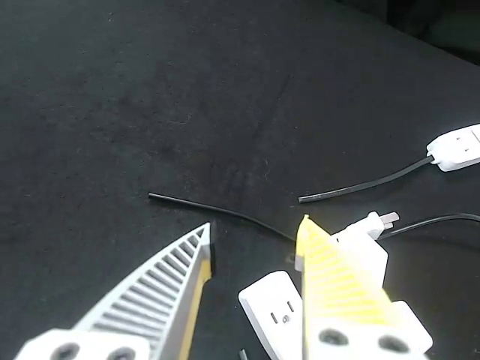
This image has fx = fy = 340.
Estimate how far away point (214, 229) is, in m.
0.226
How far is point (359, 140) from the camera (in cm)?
28.8
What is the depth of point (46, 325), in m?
0.184
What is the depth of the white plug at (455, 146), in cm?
28.5
